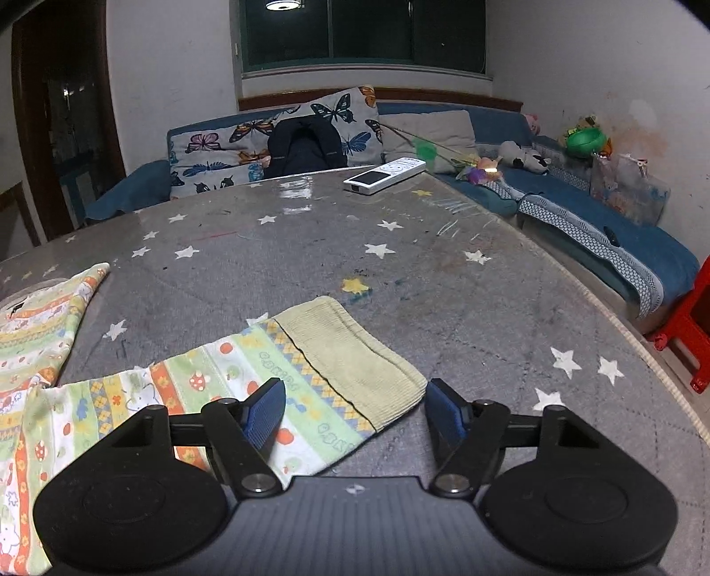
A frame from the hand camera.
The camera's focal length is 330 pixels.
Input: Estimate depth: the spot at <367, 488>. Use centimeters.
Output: Around 5.4 centimeters.
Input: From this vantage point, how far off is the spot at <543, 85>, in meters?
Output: Around 1.810 meters.
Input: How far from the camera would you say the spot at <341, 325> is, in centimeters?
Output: Around 19.2 centimeters.
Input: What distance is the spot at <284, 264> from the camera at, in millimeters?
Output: Around 249 millimeters.
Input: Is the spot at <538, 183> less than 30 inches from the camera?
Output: No.
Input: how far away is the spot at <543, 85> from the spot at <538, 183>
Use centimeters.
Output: Around 120.4 centimeters.
